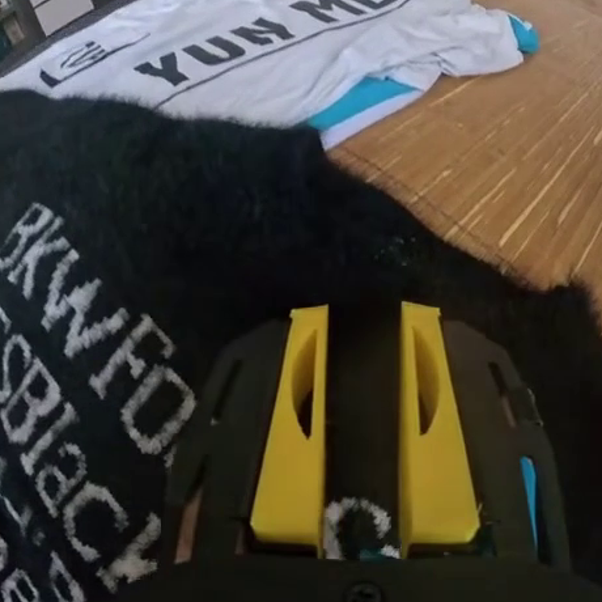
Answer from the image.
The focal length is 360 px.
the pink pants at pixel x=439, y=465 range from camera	Not in this picture.
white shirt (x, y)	x=282, y=26
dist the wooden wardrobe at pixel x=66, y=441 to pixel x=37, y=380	No wooden wardrobe visible.
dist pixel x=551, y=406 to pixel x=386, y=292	4.9 inches.
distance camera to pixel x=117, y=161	10.2 inches.
